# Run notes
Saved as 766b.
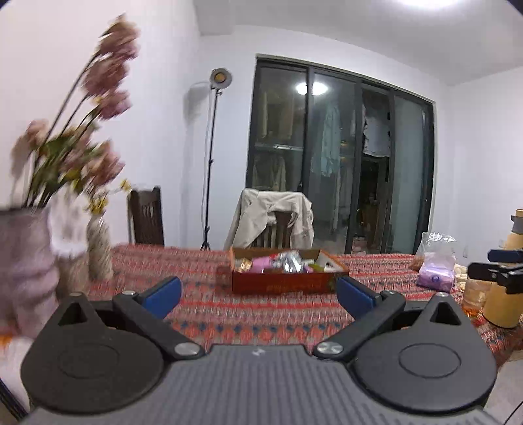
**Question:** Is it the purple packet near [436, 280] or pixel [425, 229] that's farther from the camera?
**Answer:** Pixel [425, 229].

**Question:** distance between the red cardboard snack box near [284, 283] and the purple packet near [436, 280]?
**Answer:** 1.7ft.

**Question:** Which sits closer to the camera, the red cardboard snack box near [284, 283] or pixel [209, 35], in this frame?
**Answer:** The red cardboard snack box near [284, 283].

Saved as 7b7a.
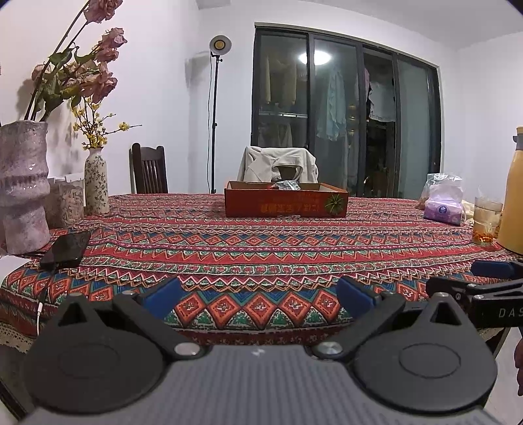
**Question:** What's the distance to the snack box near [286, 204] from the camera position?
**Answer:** 2.0ft.

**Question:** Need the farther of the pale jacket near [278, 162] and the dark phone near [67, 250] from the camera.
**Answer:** The pale jacket.

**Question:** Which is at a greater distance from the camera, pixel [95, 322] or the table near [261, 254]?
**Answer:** The table near [261, 254].

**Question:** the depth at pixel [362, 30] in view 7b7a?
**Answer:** 6.3ft.

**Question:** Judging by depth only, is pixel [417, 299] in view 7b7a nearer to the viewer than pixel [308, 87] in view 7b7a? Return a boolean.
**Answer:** True

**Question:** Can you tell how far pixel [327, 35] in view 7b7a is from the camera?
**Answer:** 6.5ft.

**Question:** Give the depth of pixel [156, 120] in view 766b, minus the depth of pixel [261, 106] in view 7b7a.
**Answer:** -3.3ft.

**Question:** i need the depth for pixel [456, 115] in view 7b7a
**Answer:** 7.0ft.

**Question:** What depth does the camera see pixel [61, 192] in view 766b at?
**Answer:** 1.7ft.

